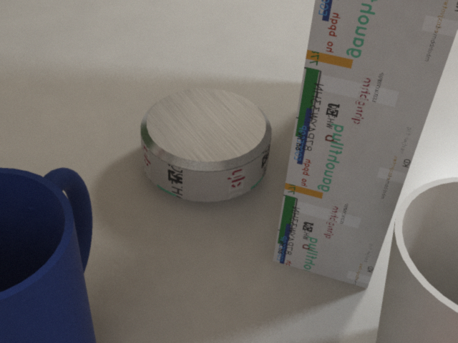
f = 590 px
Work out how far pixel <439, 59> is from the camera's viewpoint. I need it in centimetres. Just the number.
23.4
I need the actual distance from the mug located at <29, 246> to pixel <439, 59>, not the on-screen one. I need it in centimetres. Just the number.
18.8
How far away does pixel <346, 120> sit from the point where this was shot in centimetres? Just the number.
26.6
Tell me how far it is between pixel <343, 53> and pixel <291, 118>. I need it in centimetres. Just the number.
20.3
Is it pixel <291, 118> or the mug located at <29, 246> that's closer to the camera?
mug located at <29, 246>
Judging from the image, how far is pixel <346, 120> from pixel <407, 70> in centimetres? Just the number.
3.7
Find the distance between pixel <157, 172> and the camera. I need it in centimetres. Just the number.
37.1
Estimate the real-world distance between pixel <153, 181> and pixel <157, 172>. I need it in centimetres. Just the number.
1.1
